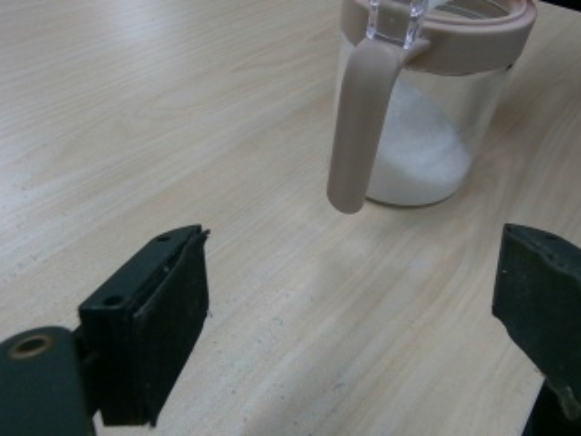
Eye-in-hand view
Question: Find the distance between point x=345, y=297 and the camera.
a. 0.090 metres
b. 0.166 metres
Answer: b. 0.166 metres

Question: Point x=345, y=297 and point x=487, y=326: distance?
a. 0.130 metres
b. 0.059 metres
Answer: b. 0.059 metres

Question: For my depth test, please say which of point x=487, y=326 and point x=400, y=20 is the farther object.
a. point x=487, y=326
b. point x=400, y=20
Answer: a. point x=487, y=326

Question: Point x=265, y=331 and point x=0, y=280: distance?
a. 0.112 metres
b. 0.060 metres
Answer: a. 0.112 metres

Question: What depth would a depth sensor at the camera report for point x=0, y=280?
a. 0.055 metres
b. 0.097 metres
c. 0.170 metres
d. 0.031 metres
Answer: c. 0.170 metres

